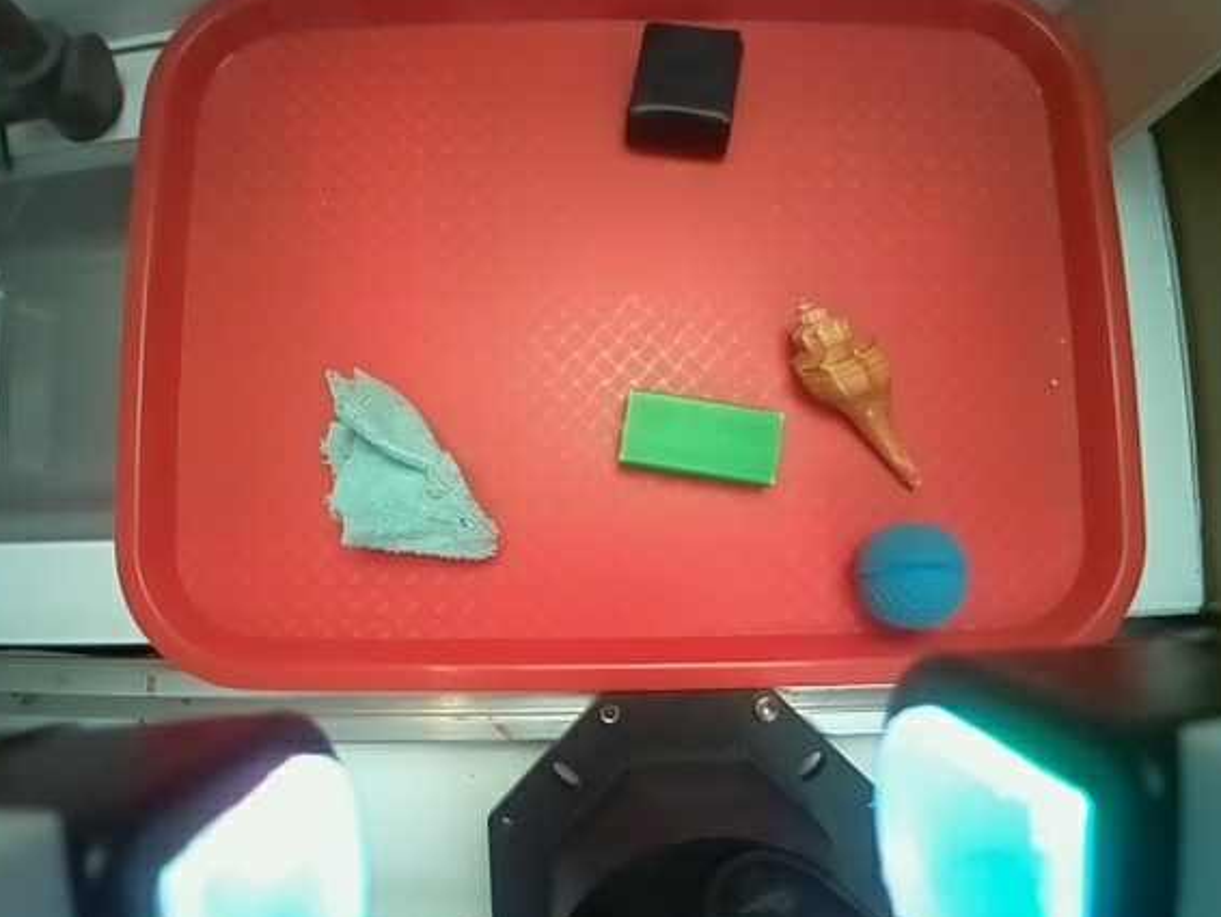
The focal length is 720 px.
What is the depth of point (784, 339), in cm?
29.1
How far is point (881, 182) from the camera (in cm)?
29.7
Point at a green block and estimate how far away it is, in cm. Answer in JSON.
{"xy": [702, 439], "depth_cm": 27.2}
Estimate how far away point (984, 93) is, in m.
0.301
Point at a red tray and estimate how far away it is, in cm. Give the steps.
Location: (193, 240)
Edges: (126, 335), (1127, 335)
Apparent size = 1127 - 126 = 1001 px
Physical size ≈ 41.0 cm
Depth = focal length · physical size / apparent size = 720 · 41.0 / 1001 = 29.5 cm
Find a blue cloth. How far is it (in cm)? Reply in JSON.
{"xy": [408, 473], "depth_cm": 26.0}
